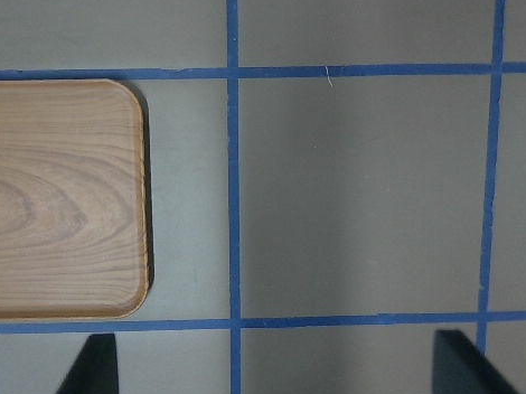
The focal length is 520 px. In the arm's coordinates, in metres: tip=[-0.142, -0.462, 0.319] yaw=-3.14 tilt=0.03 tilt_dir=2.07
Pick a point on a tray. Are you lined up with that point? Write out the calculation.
Tray: at (8, 212)
Going straight down, the gripper lands at: (240, 175)
Error right in the picture ≈ -0.217 m
Error up in the picture ≈ -0.032 m
Picture right, in the arm's axes = (cos(yaw), sin(yaw)) = (cos(-3.14), sin(-3.14)) = (-1.000, -0.002)
Picture up, in the arm's axes = (-sin(yaw), cos(yaw)) = (0.002, -1.000)
Move = error right · picture right + error up · picture up = -0.217 · (-1.000, -0.002) + (-0.032) · (0.002, -1.000) = (0.217, 0.032) m
New position = tip + move = (-0.142, -0.462) + (0.217, 0.032) = (0.075, -0.430) m
Length of the move = √(0.217² + 0.032²) = 0.219 m
Lined up (within 0.02 m)? 0.219 ≥ 0.02, so no
